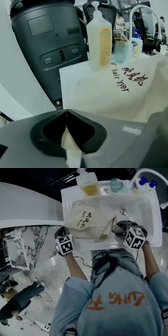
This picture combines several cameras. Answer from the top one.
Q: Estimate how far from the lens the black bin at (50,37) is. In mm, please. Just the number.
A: 299
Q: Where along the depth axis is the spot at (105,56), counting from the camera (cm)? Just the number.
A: 27.6
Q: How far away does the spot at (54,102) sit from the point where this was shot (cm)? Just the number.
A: 59.5
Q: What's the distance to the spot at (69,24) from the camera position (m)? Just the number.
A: 0.332
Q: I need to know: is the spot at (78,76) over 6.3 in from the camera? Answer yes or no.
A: yes
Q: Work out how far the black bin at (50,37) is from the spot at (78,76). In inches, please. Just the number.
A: 12.8
